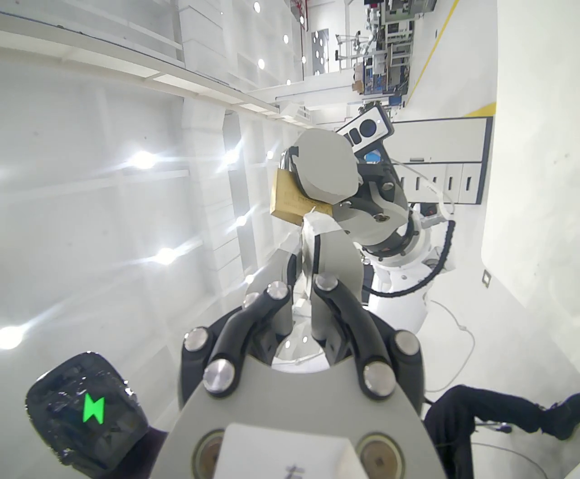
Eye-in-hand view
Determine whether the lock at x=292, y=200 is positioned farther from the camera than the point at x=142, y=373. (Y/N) N
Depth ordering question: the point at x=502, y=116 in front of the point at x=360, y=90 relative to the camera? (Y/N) Y
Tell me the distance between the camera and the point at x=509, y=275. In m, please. 0.39m
